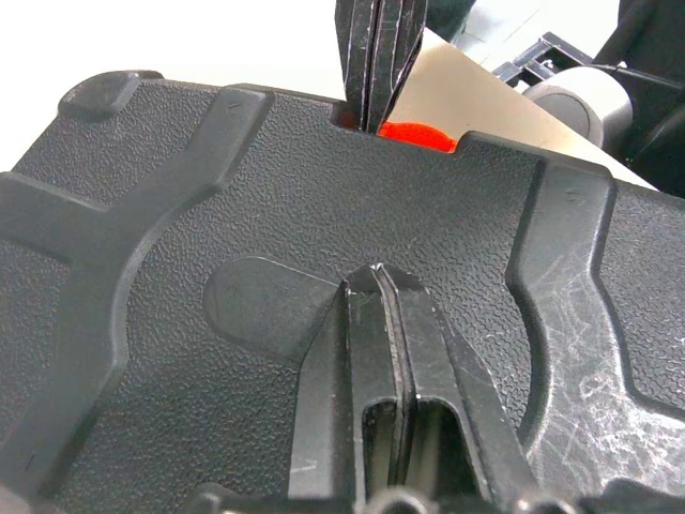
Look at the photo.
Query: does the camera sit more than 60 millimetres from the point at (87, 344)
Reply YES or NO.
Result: YES
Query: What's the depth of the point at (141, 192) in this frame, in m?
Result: 0.118 metres
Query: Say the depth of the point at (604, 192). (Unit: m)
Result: 0.108 metres
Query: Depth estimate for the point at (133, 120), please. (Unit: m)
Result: 0.130 metres
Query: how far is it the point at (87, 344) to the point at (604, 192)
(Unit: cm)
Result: 13.4 centimetres
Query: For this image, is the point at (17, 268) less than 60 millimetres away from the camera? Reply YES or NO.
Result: NO
